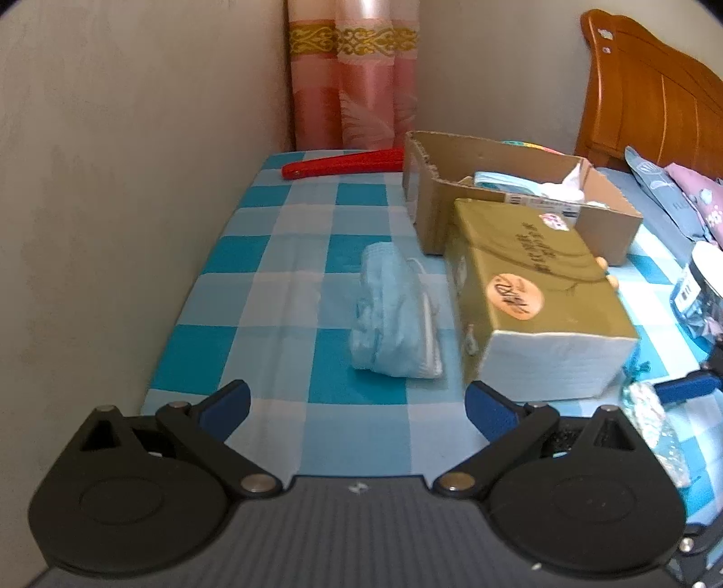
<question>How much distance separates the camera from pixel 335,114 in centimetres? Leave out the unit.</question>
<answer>54.5</answer>
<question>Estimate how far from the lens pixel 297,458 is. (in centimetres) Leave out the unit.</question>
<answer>15.8</answer>
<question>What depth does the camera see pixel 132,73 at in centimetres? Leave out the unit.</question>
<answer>13.3</answer>
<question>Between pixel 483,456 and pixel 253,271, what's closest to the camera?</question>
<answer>pixel 483,456</answer>
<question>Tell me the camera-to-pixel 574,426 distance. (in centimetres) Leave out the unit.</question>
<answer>8.0</answer>
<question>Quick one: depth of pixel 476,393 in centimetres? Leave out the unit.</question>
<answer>12.5</answer>
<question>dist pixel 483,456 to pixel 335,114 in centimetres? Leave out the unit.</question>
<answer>61.4</answer>
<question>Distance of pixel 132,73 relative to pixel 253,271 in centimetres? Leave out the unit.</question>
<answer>18.2</answer>
